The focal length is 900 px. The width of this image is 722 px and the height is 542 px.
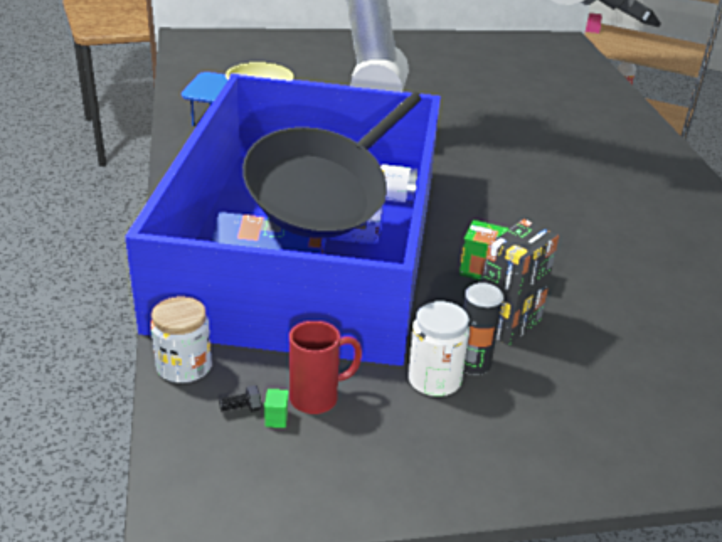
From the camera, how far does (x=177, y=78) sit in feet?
7.061

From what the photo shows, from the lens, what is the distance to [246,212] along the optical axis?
1.658 meters

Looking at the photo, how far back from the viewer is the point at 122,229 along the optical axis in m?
2.878

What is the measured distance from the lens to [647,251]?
1.623 meters

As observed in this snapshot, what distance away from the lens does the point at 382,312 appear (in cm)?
127.4

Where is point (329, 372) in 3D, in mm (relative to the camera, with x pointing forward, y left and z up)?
(1197, 42, -137)

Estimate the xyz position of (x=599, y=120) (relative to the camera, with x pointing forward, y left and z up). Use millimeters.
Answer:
(2090, -557, 349)

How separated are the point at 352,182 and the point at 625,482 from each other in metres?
0.698

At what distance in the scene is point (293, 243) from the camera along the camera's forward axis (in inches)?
58.58

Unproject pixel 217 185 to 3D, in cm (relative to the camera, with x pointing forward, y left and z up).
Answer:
(168.7, 26.3, 15.5)

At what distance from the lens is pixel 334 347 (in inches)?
46.43

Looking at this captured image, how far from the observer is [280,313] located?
130.0cm

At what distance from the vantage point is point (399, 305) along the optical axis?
126.3 centimetres
